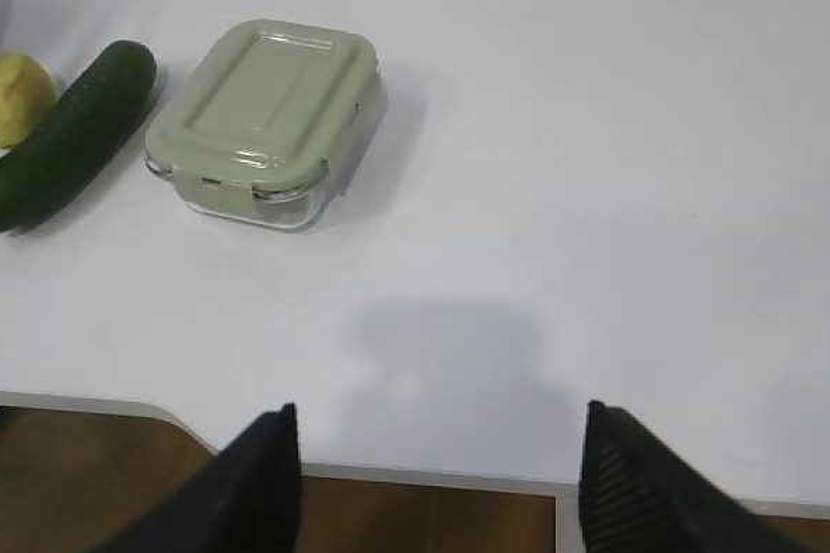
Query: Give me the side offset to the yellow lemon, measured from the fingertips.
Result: 0.252 m left, roughly.
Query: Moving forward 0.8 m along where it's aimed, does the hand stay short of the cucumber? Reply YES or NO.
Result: NO
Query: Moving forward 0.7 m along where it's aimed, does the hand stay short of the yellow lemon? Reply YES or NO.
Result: NO
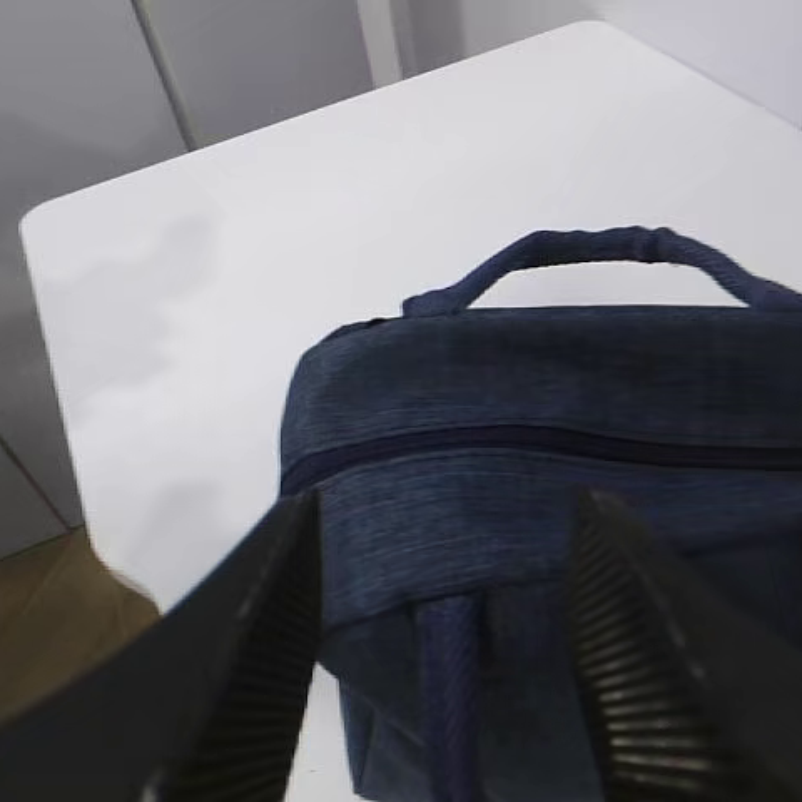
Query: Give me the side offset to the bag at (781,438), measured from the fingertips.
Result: 0.107 m right, roughly.
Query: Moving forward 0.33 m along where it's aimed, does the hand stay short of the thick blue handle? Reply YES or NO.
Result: NO
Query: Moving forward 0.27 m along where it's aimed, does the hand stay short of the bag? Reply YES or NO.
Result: NO
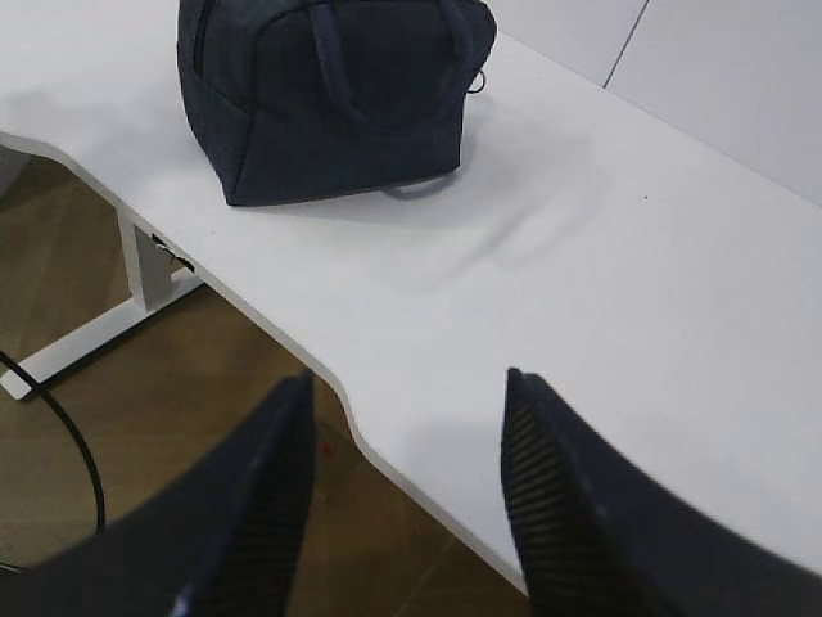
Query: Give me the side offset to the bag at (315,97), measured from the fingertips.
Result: 0.057 m left, roughly.
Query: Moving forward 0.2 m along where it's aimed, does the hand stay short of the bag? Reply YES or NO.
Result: YES
